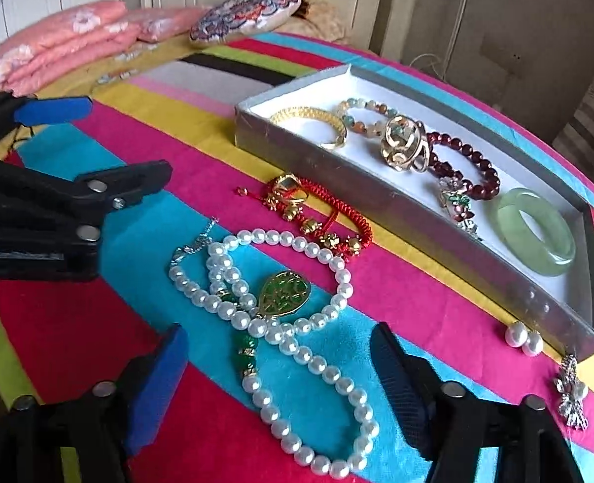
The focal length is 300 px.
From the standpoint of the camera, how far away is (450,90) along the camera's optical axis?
381 millimetres

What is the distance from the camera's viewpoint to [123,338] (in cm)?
11.6

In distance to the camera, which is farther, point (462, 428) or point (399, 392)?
point (399, 392)

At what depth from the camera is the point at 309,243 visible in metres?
0.16

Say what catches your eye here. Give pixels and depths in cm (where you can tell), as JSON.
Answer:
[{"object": "silver brooch", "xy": [573, 400]}, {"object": "gold-and-green pendant", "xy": [285, 294], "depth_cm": 13.8}, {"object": "red cord bracelet", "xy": [322, 212]}, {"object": "pearl necklace", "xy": [277, 321]}]

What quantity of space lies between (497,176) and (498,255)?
121 mm

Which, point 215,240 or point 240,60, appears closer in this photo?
point 215,240

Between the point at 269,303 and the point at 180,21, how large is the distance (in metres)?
1.38

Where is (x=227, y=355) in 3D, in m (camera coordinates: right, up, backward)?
(-0.029, -0.048, -0.119)

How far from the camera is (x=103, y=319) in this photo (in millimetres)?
120

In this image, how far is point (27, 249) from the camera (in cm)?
6.8

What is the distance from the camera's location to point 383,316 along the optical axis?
139 millimetres

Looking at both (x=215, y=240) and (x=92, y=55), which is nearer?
(x=215, y=240)

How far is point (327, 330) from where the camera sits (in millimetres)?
132

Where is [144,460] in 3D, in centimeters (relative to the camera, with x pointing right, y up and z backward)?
(-5.9, -8.6, -8.5)

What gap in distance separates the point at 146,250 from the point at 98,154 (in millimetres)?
118

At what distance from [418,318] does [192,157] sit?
0.18m

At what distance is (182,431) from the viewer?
9.6 centimetres
